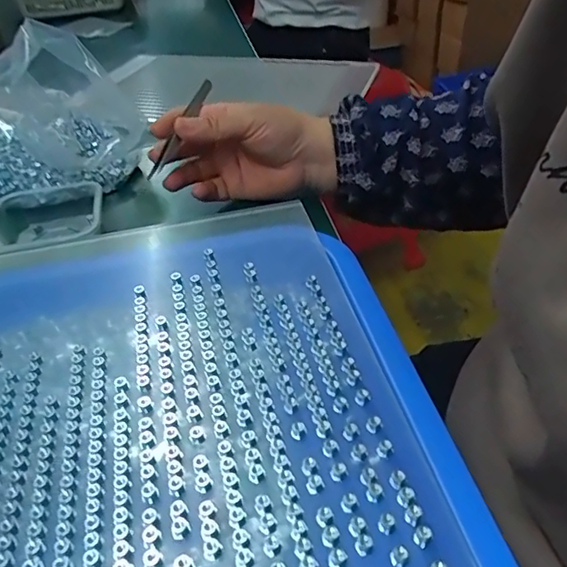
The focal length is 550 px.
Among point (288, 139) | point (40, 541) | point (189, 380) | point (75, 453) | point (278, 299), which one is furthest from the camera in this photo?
point (288, 139)

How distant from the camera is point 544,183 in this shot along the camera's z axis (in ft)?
0.776

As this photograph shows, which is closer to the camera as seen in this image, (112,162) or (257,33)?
(112,162)

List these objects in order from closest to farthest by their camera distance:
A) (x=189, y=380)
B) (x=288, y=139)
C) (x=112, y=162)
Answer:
(x=189, y=380) < (x=288, y=139) < (x=112, y=162)

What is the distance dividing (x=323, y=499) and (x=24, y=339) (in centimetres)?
21.4

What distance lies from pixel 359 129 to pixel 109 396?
0.263m

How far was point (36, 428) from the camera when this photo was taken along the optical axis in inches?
9.43

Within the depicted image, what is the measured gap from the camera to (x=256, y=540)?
0.199m

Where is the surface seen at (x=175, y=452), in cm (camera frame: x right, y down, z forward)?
(-4.5, 7.0, 22.6)

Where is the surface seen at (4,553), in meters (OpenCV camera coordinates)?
(-0.101, 0.098, 0.199)

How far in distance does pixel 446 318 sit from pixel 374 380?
4.309 ft

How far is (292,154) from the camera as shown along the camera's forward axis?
407 millimetres

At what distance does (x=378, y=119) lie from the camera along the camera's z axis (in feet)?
1.339

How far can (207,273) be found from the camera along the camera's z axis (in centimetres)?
31.5

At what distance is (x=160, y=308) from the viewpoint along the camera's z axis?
0.963 feet

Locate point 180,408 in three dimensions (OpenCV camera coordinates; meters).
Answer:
(-0.045, 0.055, 0.241)

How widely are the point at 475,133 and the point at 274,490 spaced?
0.306m

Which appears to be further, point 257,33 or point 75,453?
point 257,33

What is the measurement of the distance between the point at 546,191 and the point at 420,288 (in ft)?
4.512

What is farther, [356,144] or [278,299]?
[356,144]

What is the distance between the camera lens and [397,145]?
0.401 meters

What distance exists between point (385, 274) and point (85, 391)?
135.9 cm

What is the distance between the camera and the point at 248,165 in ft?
1.385
